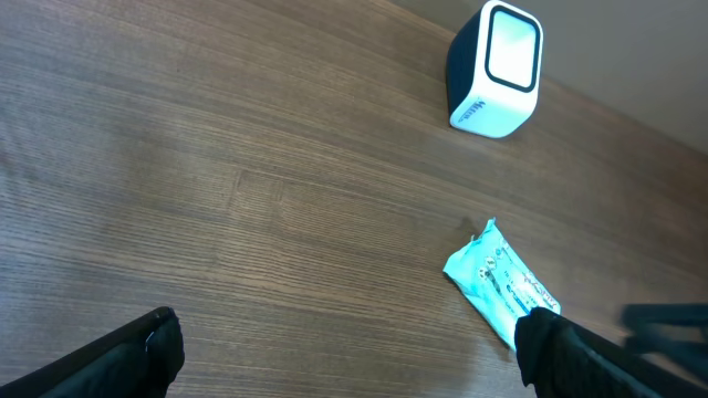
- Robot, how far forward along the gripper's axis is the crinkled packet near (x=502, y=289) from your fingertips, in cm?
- 19.8 centimetres along the approach axis.
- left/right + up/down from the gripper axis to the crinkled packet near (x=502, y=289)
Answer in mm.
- The gripper should go 140 millimetres right and 154 millimetres down.
